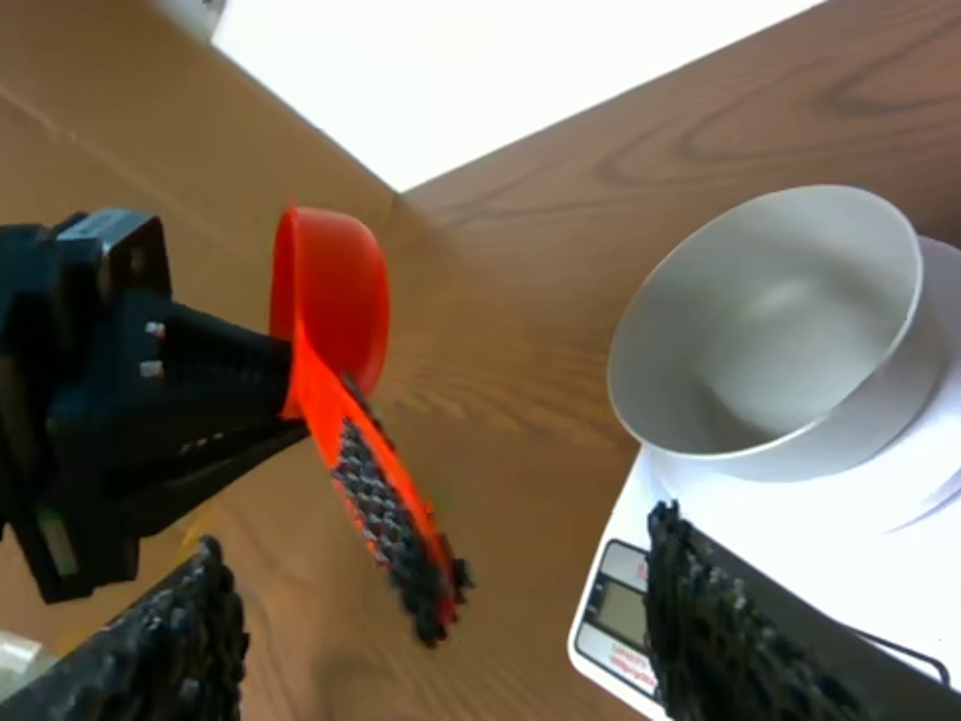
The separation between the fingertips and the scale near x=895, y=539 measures 8.0 inches.
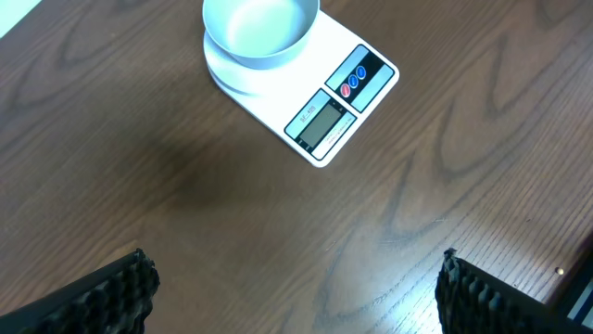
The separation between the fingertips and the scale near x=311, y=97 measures 10.8 inches.
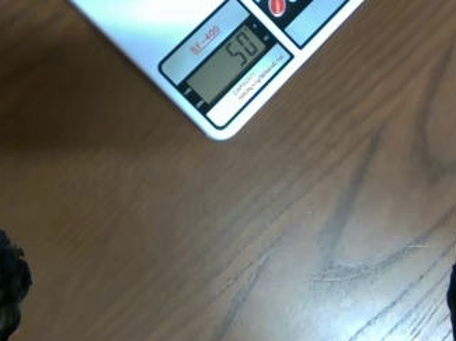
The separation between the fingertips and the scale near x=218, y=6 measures 8.3 inches.
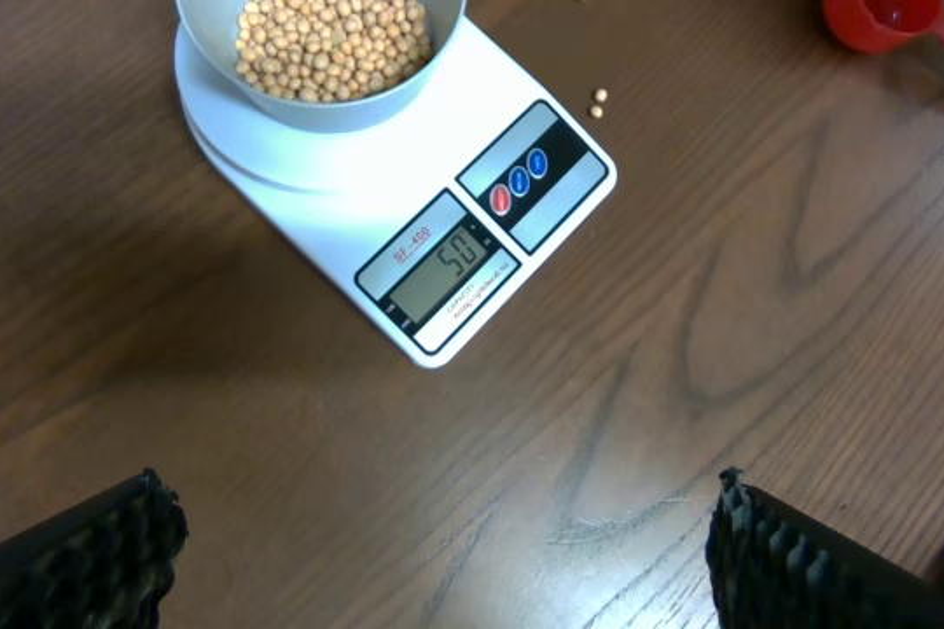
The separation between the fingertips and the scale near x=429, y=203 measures 8.3 inches.
